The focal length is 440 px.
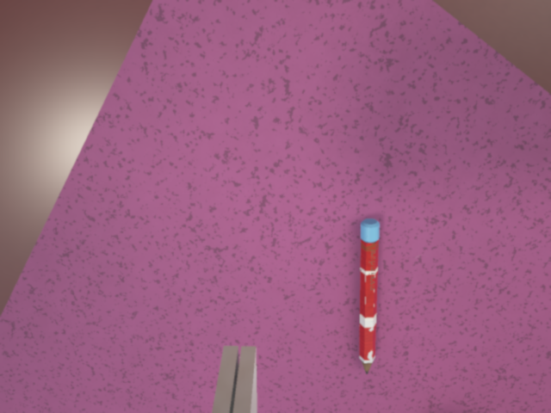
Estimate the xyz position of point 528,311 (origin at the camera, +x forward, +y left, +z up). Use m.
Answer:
(0.205, -0.117, -0.049)

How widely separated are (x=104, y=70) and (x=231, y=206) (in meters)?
0.072

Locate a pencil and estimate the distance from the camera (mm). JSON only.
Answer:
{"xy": [368, 291], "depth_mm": 195}

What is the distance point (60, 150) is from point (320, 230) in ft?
0.370

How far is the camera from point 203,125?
173 mm

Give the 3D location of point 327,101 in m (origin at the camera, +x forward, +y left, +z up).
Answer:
(0.167, -0.020, 0.040)

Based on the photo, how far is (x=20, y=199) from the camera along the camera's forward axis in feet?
0.625

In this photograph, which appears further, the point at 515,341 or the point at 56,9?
the point at 515,341

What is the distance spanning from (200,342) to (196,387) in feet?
0.104

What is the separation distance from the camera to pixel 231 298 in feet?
0.683

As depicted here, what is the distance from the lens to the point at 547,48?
0.514 feet

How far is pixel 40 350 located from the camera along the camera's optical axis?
0.227m

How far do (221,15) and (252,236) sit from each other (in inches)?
3.52

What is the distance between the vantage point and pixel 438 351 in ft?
0.712

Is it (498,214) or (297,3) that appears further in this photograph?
(498,214)

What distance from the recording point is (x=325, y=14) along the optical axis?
0.154 m

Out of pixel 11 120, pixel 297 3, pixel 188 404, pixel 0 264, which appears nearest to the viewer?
pixel 297 3

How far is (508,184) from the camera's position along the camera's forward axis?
17.9 centimetres
